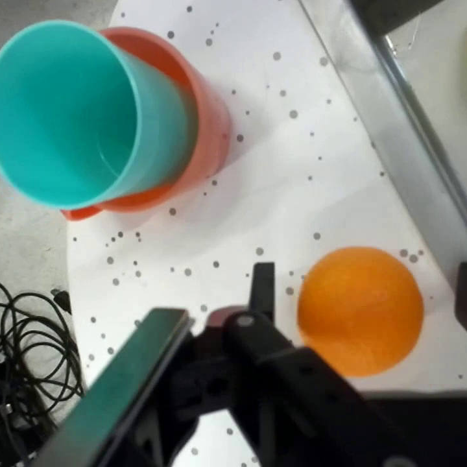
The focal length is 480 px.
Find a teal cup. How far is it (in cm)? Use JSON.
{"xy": [90, 120], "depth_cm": 16.7}
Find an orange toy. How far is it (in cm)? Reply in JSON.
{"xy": [361, 300], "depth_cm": 14.5}
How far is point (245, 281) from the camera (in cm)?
19.7
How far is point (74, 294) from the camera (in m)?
0.218
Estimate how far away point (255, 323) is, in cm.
11.5
